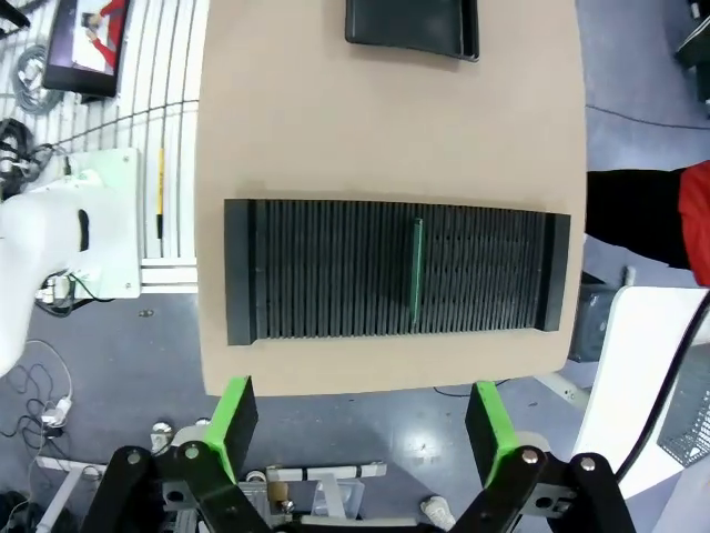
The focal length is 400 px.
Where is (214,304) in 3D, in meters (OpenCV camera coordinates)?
(-0.184, 0.036, 0.500)

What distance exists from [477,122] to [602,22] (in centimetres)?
177.4

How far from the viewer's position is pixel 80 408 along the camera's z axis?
133.8 centimetres

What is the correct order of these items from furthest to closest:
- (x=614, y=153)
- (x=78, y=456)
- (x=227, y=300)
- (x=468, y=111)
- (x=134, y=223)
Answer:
1. (x=614, y=153)
2. (x=78, y=456)
3. (x=134, y=223)
4. (x=468, y=111)
5. (x=227, y=300)

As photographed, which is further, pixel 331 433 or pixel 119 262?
pixel 331 433

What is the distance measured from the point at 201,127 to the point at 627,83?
207.8 centimetres

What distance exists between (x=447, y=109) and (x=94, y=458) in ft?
6.185

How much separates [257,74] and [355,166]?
0.178 meters

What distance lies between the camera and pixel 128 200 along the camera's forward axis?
564mm

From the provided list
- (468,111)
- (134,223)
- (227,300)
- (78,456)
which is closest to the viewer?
(227,300)

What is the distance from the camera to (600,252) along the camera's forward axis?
165.6cm

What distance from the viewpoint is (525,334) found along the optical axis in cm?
59.9

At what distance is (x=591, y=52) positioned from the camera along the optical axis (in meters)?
1.448

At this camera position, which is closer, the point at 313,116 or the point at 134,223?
the point at 313,116

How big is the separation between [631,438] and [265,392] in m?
0.860

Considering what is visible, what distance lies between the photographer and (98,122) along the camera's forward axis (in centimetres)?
54.0

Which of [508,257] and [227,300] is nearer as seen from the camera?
[227,300]

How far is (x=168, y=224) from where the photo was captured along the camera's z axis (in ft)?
1.952

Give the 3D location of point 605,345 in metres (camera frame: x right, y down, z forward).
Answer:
(0.492, 0.134, 0.661)

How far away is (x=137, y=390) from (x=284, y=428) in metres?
0.625

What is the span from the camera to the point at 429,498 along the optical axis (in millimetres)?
1763

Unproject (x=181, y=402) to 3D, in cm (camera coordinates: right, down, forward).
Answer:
(-68.4, 49.4, 141.6)

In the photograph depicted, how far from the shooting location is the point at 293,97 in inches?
18.58
